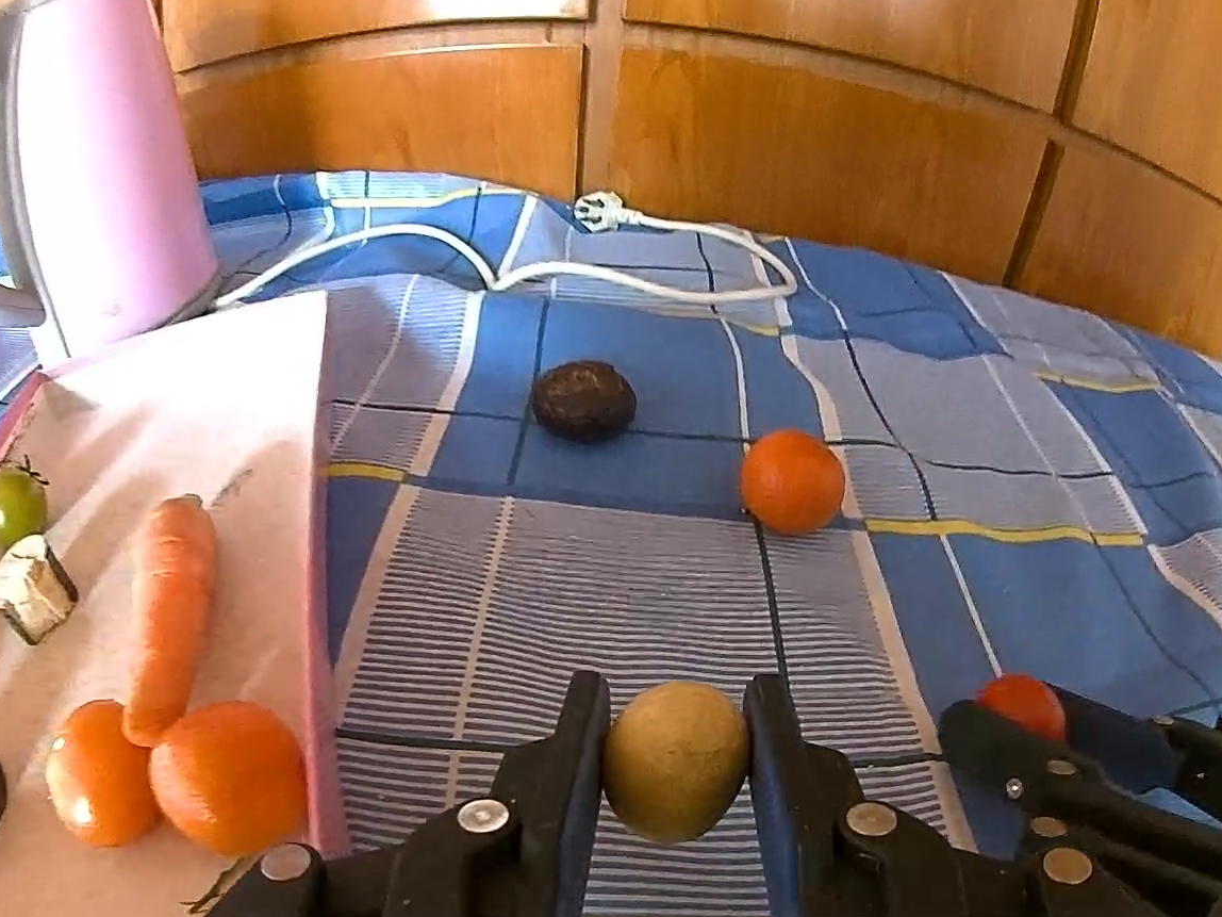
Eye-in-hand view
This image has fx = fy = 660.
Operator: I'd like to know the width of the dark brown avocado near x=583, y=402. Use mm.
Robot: 44
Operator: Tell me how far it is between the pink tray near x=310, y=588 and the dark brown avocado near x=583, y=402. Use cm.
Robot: 13.8
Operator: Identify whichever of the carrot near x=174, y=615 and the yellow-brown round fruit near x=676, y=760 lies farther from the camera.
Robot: carrot
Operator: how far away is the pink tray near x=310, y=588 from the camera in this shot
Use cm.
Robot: 15.0
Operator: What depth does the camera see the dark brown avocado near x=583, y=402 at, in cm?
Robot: 25.8
